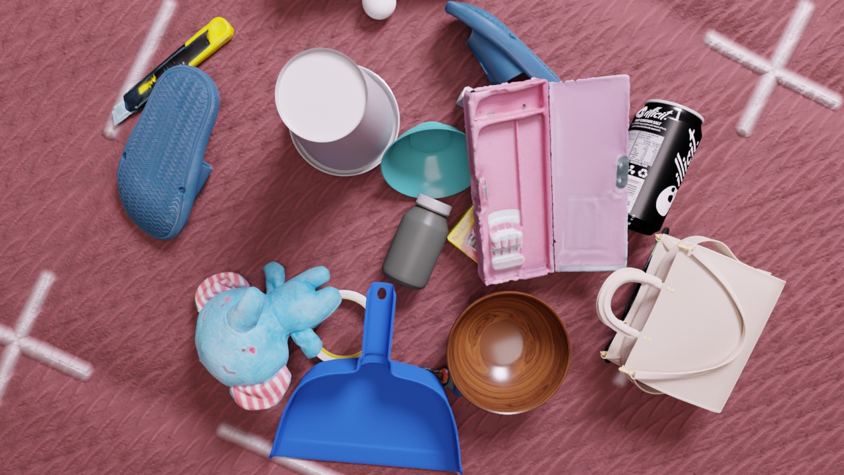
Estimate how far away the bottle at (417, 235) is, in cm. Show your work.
Edges: (437, 199), (399, 284)
Actual size across the line of sight ≈ 11.2 cm
Size in the image = √((437 - 399)² + (284 - 199)²) = 93 px
Focal length ≈ 610 px
Depth = focal length · actual size / size in the image = 610 · 11.2 / 93 = 73.5 cm
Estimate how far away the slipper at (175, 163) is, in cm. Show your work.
Edges: (208, 75), (135, 224)
Actual size across the line of sight ≈ 19.7 cm
Size in the image = √((208 - 135)² + (224 - 75)²) = 166 px
Depth = focal length · actual size / size in the image = 610 · 19.7 / 166 = 72.4 cm
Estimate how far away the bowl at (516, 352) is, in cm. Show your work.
Edges: (446, 352), (570, 352)
Actual size across the line of sight ≈ 15.2 cm
Size in the image = 570 - 446 = 124 px
Depth = focal length · actual size / size in the image = 610 · 15.2 / 124 = 74.8 cm
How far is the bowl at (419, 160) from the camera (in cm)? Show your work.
Edges: (380, 161), (468, 161)
Actual size across the line of sight ≈ 10.4 cm
Size in the image = 468 - 380 = 88 px
Depth = focal length · actual size / size in the image = 610 · 10.4 / 88 = 72.1 cm
